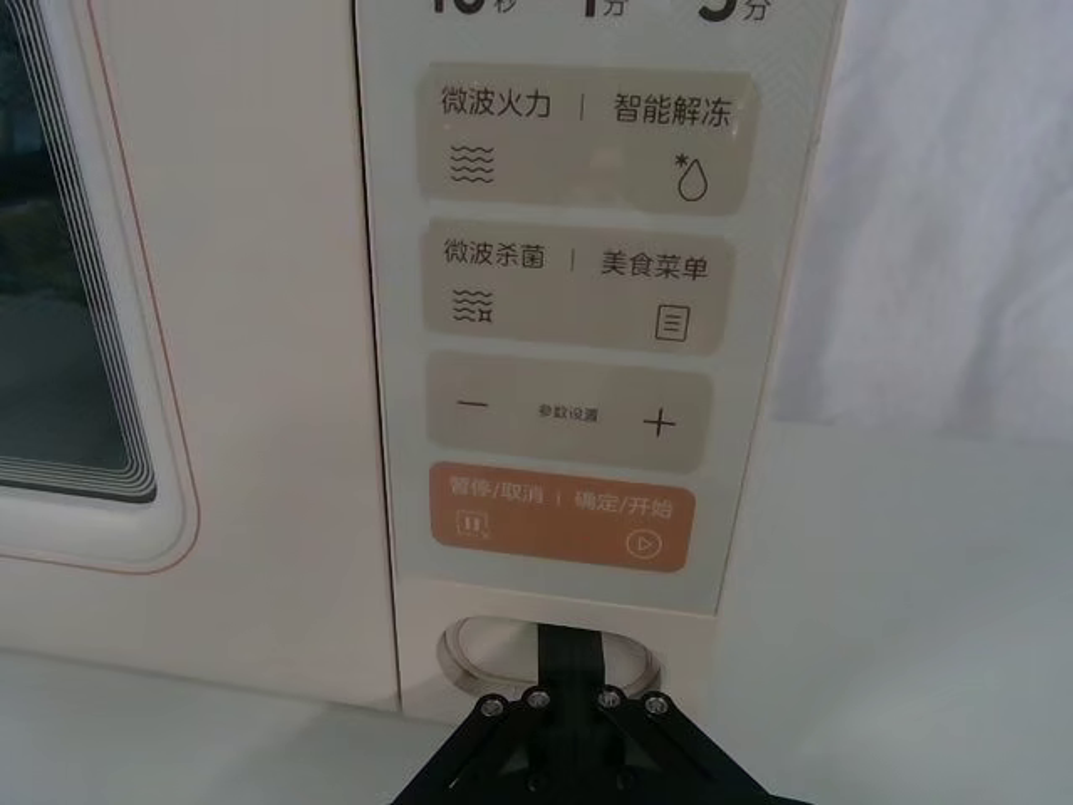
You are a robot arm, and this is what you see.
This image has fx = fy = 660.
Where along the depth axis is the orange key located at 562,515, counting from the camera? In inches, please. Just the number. 5.7
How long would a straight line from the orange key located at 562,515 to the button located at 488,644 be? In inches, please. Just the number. 1.9
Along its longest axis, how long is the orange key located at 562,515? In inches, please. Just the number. 2.3
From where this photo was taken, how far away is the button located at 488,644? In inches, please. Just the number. 6.6
